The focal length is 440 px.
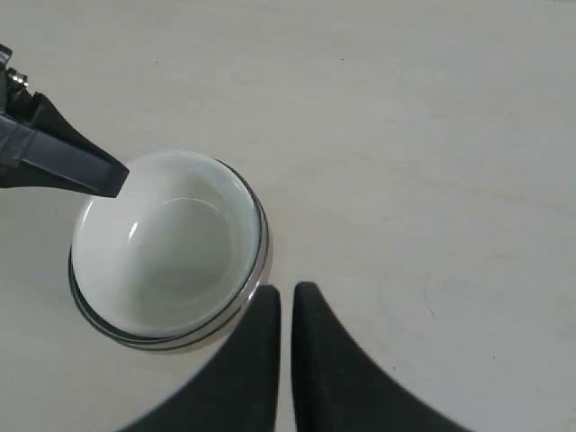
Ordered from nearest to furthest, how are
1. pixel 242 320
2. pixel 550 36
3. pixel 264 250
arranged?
pixel 242 320
pixel 264 250
pixel 550 36

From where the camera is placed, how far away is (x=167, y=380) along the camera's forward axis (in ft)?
1.122

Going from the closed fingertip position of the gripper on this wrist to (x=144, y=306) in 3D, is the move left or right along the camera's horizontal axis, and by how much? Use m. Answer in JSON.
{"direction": "left", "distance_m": 0.105}

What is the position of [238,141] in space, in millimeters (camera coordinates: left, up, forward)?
(49, 56, 442)

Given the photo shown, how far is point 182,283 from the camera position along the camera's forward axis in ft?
1.179

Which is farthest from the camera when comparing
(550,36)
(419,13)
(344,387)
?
(419,13)

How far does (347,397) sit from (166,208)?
31.2 cm

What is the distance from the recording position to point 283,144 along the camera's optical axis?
1.414ft

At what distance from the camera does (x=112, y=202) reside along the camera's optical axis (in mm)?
329

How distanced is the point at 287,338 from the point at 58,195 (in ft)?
1.344

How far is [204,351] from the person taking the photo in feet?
1.142

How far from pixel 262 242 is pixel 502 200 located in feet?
0.679

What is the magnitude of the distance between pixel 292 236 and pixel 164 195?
4.40 inches

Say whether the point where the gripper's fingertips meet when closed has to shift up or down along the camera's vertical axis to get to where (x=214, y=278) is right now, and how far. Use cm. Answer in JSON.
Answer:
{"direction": "down", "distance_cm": 3.3}

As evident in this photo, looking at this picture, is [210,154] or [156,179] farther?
[210,154]

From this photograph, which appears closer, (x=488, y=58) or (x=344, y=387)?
(x=344, y=387)

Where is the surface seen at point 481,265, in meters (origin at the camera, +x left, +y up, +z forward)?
(-0.150, -0.052, 0.344)

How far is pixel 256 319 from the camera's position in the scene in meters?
0.094

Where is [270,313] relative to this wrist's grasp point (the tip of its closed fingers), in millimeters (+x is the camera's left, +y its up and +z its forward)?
(3, 7, -23)

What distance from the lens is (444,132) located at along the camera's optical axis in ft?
1.334

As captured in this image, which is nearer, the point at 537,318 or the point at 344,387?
the point at 344,387

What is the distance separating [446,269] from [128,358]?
261 millimetres

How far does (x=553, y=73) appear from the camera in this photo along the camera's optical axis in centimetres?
41.8

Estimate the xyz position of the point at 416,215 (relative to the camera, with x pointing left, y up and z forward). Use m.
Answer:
(-0.108, -0.015, 0.372)

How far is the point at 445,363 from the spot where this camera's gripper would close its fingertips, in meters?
0.240

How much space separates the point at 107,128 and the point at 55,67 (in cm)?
13.6

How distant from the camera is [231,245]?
36.3cm
